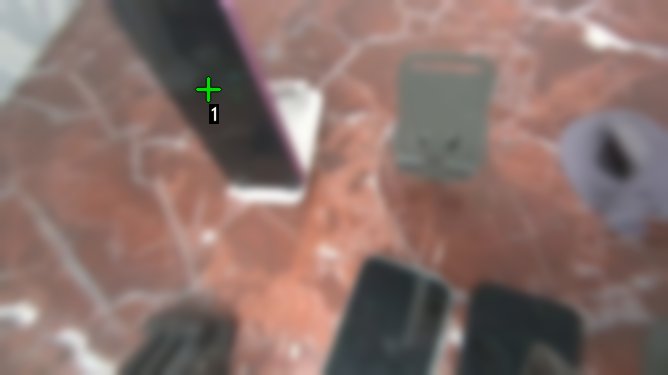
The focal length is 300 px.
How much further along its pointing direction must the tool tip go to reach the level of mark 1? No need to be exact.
5 in
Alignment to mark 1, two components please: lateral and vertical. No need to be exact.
left: 4 in and up: 2 in
